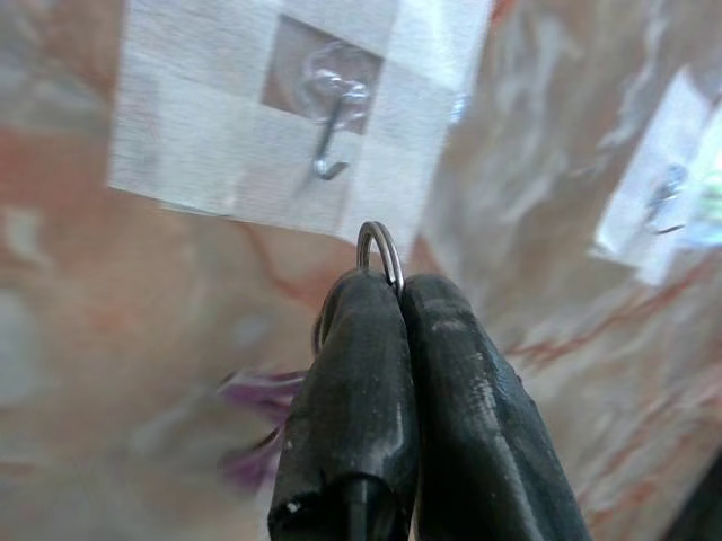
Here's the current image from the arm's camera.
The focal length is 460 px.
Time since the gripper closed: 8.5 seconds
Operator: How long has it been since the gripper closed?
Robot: It has been 8.5 seconds since the gripper closed.
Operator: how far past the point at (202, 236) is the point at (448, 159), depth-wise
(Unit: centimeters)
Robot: 3.3 cm
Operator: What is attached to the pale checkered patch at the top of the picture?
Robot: A metal hook
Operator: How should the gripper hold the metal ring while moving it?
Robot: Firmly, between both fingertips
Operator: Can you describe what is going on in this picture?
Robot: A gripper with two black fingers holds a metal ring near a hook mounted on a marbled surface, with another hook off to the right.
